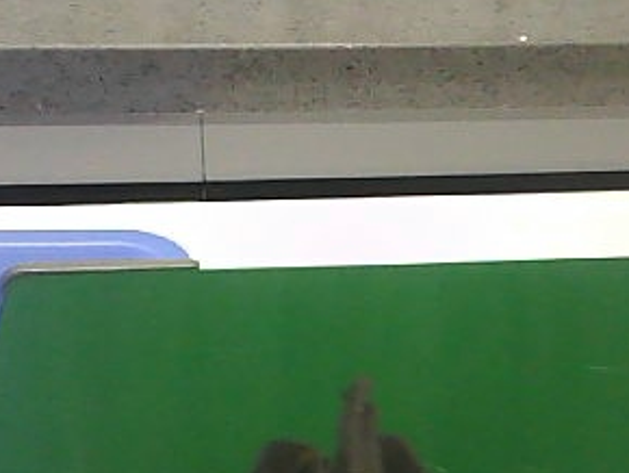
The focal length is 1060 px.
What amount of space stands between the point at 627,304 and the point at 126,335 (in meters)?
0.196

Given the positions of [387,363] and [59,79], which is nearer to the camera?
[387,363]

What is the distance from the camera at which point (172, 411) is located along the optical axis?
36.5 cm

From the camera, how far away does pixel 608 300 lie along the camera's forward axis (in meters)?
0.423

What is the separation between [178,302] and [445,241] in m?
0.211

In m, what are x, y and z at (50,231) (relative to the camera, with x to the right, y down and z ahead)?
(-0.129, -0.003, 0.524)

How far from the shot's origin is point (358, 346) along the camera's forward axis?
39.6 cm

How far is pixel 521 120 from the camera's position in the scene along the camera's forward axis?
605 millimetres

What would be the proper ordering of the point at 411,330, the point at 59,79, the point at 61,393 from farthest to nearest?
the point at 59,79
the point at 411,330
the point at 61,393

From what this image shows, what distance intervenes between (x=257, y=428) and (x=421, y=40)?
0.970ft

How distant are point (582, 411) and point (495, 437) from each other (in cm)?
3.5

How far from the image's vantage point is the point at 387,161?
2.018 ft

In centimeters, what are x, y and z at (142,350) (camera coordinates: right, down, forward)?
(-6.4, 4.2, 39.2)

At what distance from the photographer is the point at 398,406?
36.7 cm

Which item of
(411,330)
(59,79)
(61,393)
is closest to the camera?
(61,393)

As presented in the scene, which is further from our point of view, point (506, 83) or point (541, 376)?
point (506, 83)

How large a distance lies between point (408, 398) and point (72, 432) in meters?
0.115

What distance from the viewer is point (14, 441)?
350 mm

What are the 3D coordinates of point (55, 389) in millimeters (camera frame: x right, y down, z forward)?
(-91, 54, 373)

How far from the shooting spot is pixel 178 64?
0.567 metres

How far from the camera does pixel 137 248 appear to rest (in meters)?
0.516

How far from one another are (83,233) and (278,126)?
133 mm

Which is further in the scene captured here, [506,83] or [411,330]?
[506,83]
